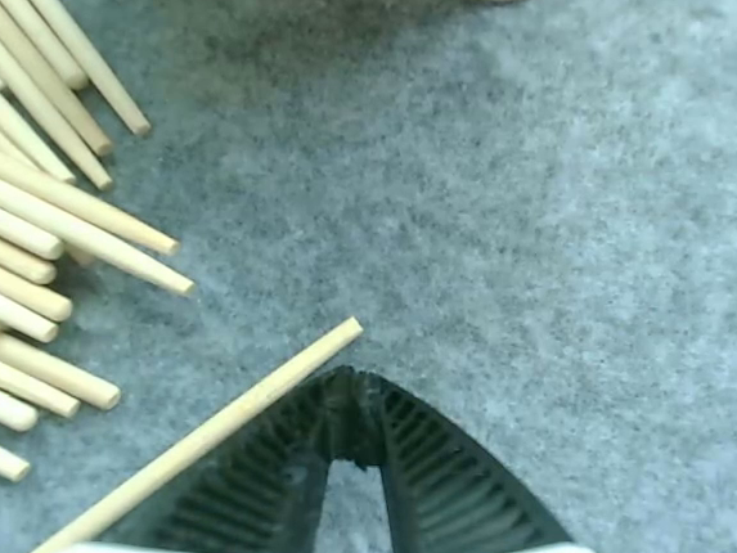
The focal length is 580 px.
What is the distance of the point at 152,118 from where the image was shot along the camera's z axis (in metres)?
0.151

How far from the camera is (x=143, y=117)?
14.9 centimetres

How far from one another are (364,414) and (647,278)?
82 mm

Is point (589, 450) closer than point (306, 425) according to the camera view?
No

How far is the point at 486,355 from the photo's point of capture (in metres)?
0.141

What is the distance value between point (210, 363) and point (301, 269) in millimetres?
31

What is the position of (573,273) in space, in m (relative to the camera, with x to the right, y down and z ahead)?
(0.052, -0.001, 0.144)

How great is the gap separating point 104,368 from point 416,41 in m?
0.114

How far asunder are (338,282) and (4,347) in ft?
0.252

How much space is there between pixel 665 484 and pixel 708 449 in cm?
1.4

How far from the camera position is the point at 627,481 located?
0.136m

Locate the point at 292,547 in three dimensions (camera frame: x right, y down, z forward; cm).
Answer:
(-1.1, 3.9, 8.5)

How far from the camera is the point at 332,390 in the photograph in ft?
0.384

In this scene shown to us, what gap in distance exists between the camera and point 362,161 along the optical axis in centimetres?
14.9

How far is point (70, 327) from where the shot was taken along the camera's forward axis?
0.143 m

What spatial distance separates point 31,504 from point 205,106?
0.103 m

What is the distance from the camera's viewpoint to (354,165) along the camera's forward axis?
149 millimetres

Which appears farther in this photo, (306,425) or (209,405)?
(209,405)

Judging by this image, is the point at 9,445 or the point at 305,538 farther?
the point at 9,445

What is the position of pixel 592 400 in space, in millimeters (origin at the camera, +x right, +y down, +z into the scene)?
(54, 30, 139)

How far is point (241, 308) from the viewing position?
14.3 centimetres
